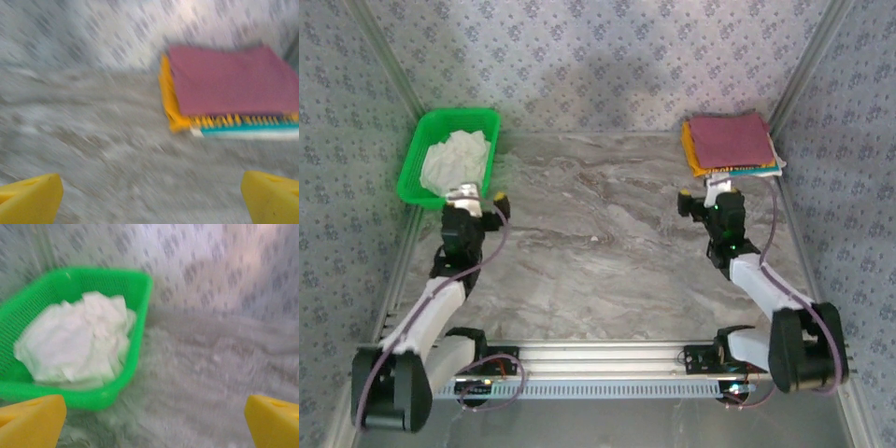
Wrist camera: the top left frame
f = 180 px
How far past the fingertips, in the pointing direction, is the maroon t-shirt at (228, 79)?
The maroon t-shirt at (228, 79): 27.2 cm.
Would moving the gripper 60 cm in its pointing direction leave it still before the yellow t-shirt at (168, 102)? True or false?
False.
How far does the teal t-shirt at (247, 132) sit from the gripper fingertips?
That's about 28.9 cm.
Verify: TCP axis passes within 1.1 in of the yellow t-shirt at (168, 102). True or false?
False.
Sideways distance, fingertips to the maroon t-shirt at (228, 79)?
Estimate: 15.0 cm to the right.
